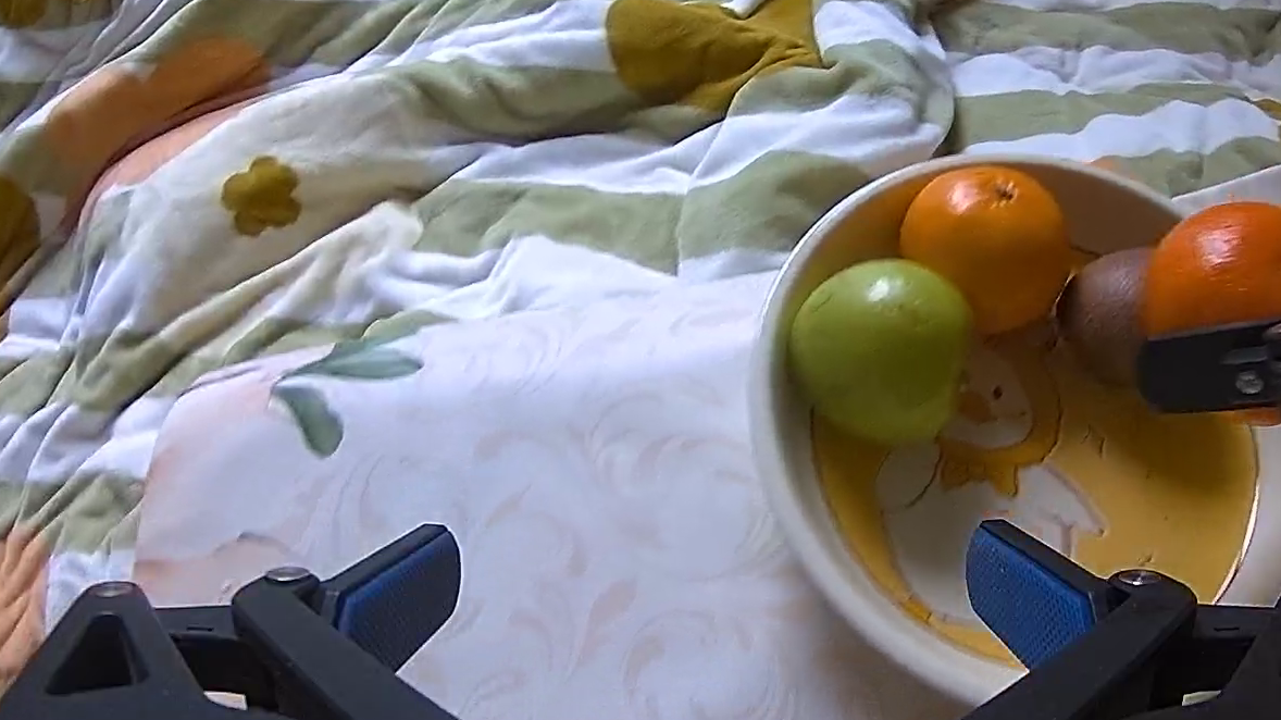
Based on the photo, is the green fruit at column 878, row 340 narrow enough to grip with fingers that open to 2 cm?
no
If the robot picked up the green fruit at column 878, row 340, would it need to carry it left or right to reach the bowl at column 1120, row 483?
right
In the wrist camera image, which vertical direction is the green fruit at column 878, row 340 from the bowl at column 1120, row 483? Reply with down or up.
up
